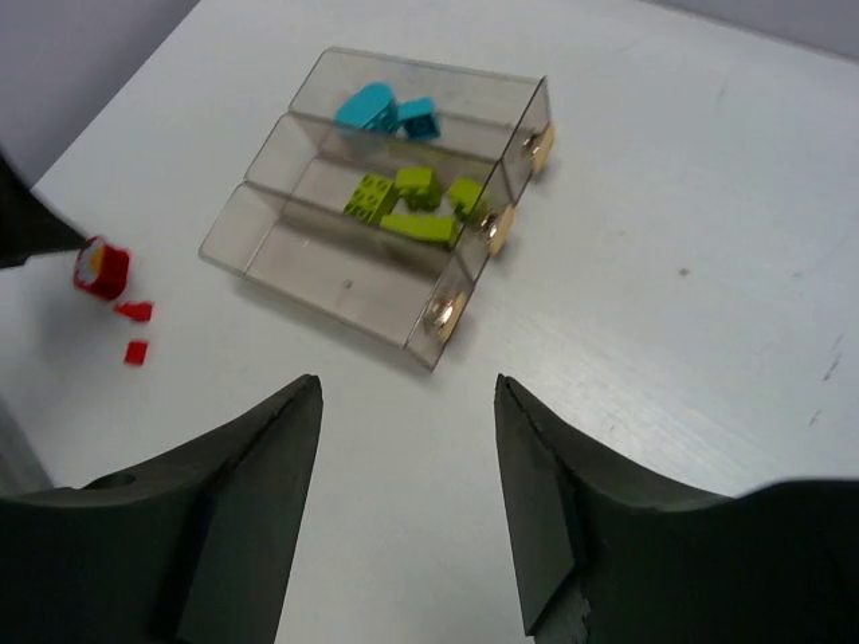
**How far does the arm still need to advance before the fingertips are even with the lime-green lego located at (373, 197)? (in inches) Roughly is fine.**
12 inches

**Is the green brick located at (419, 227) beyond where the jaws end up after a 20 inches advance along their pointing direction? Reply YES or NO.**
NO

**Does the lime-green lego located at (373, 197) lie on the left-hand or right-hand side of the gripper?**
left

